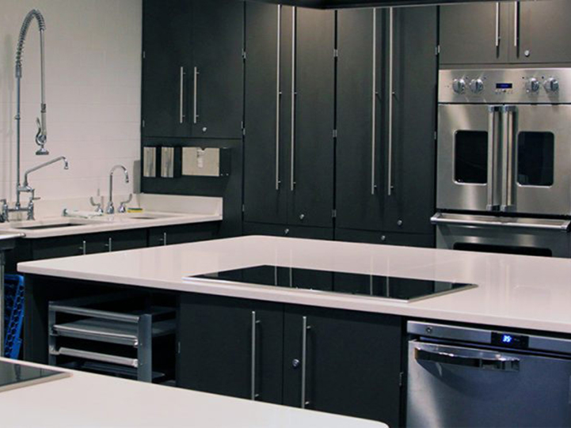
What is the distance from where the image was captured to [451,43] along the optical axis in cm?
588

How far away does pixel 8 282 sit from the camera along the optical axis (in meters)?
5.65

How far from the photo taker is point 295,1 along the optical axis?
12.7 feet

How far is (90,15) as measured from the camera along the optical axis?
6684 millimetres

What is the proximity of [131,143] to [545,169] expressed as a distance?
268 cm

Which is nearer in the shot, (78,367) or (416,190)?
(78,367)

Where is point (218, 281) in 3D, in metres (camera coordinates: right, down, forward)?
(-0.22, 0.22, 3.57)

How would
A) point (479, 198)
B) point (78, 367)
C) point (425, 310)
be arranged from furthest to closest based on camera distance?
1. point (479, 198)
2. point (78, 367)
3. point (425, 310)

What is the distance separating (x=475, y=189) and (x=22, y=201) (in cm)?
251

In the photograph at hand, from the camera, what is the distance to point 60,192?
6.51 metres

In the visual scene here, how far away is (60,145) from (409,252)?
278 centimetres

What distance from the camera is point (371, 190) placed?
619 centimetres

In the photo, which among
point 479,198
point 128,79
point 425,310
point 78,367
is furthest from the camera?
point 128,79

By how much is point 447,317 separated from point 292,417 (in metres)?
1.31

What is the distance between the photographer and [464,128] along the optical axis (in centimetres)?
583

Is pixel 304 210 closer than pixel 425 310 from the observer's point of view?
No

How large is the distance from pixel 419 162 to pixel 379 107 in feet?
1.27

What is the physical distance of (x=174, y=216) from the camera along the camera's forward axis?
6687mm

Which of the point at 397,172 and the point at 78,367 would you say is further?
the point at 397,172

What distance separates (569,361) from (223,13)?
4187 millimetres

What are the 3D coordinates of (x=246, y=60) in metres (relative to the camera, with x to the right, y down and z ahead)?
(-0.23, -0.91, 6.60)

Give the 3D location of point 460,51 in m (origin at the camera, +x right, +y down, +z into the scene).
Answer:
(0.92, -0.86, 5.86)

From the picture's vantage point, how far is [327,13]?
6237mm
